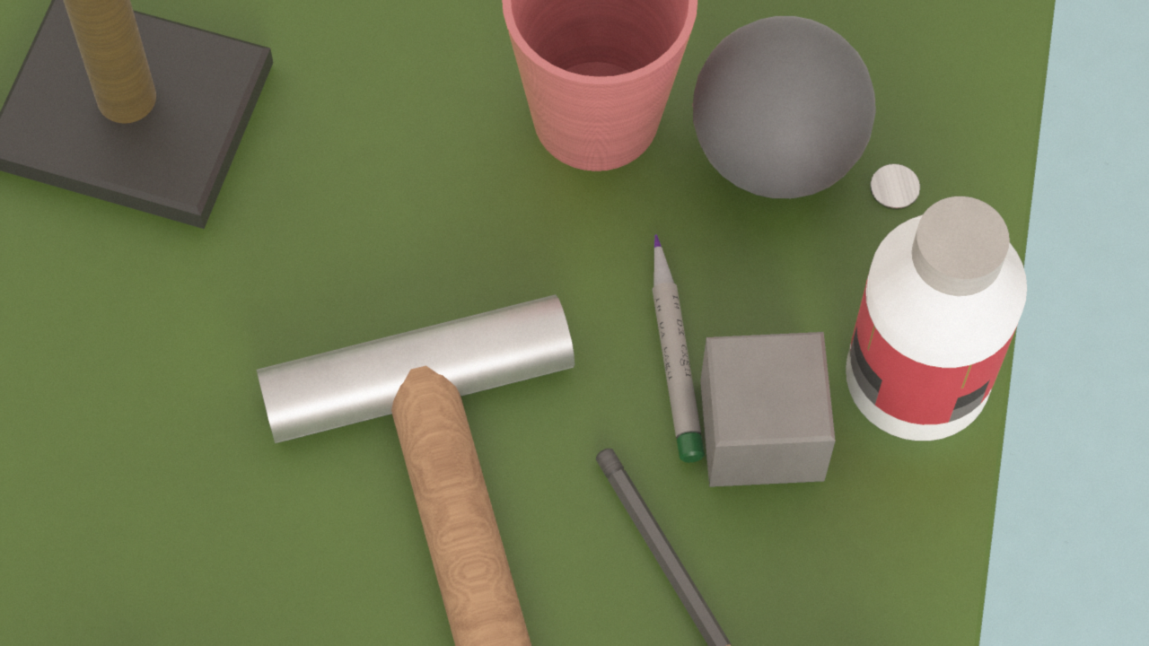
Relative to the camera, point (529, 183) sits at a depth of 96.1 centimeters.
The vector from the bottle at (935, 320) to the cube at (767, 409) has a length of 7.1 centimeters.
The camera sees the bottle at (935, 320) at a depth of 84.3 centimeters.
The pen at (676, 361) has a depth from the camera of 92.1 centimeters.
